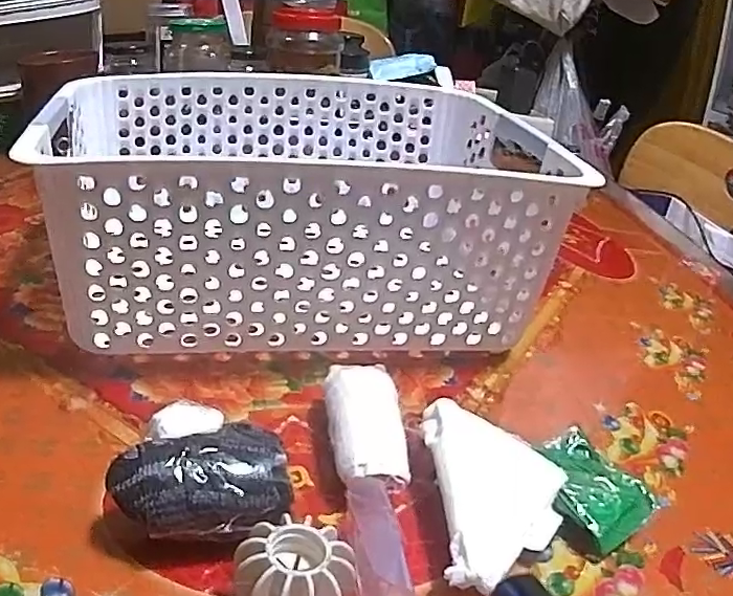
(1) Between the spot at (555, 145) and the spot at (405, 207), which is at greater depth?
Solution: The spot at (555, 145)
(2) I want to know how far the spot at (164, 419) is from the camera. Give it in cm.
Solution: About 26.5 centimeters
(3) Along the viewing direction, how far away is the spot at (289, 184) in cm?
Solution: About 29.0 centimeters
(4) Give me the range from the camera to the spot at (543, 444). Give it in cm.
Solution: About 33.3 centimeters
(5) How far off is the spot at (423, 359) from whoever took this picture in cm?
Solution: About 38.4 centimeters
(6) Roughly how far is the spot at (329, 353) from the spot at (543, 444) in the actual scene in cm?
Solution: About 13.3 centimeters
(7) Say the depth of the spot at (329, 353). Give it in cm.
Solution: About 37.4 centimeters
